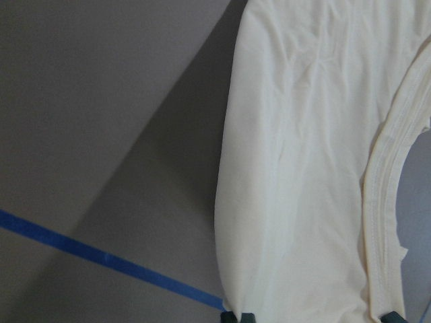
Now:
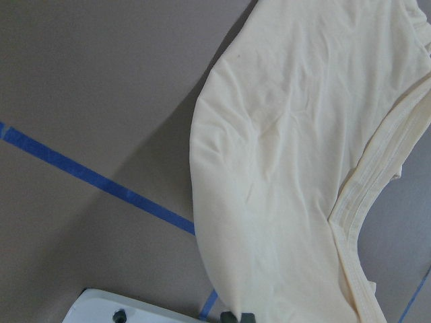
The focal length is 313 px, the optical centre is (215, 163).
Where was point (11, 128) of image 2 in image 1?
out of view
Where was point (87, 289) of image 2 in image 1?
out of view
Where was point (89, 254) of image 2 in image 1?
out of view
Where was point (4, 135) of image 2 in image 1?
out of view
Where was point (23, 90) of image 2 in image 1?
out of view
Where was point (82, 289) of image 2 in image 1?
out of view
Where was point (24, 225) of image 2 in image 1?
out of view
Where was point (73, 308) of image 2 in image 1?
out of view
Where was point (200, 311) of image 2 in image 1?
out of view
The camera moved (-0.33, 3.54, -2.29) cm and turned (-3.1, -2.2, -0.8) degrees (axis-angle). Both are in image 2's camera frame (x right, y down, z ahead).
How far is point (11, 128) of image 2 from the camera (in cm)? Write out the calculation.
Same point in image 1: out of view, so can't triangulate
Depth ~ 21.2 cm
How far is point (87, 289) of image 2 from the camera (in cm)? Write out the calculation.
Same point in image 1: out of view, so can't triangulate
Depth ~ 25.6 cm
